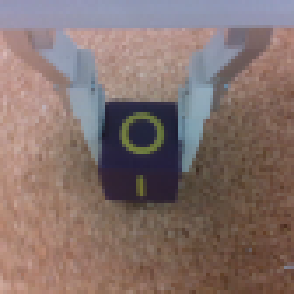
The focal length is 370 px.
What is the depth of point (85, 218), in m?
0.187
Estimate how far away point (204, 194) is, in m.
0.190
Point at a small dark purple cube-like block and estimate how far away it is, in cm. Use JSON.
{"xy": [138, 159], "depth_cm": 16.4}
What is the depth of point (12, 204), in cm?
19.5
